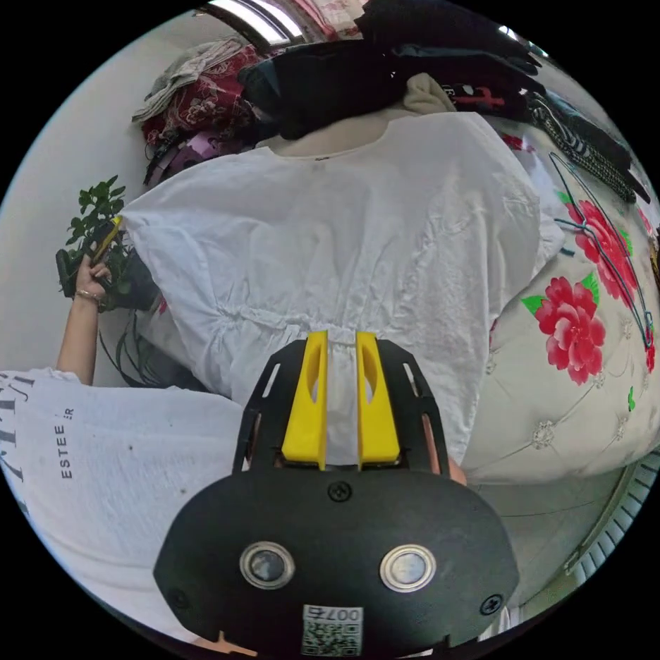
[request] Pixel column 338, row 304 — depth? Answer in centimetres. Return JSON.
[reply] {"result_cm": 24}
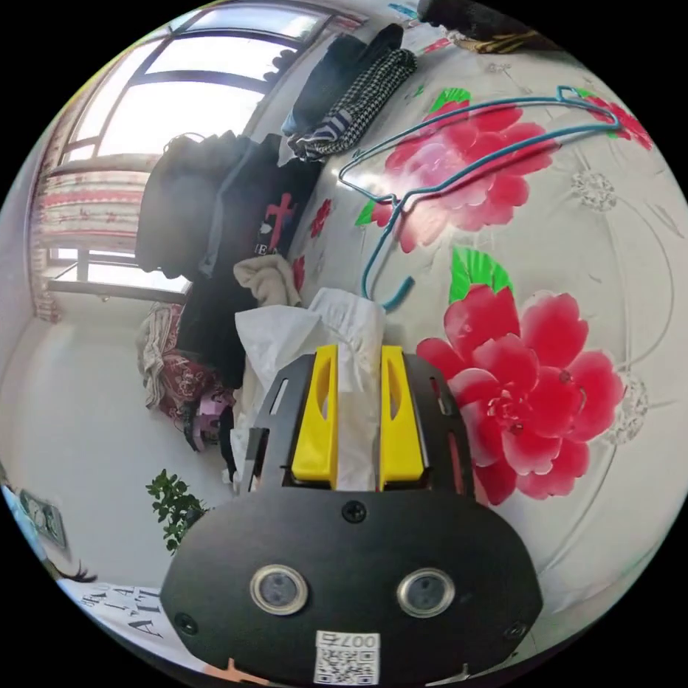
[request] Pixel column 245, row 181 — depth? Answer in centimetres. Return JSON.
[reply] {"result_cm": 34}
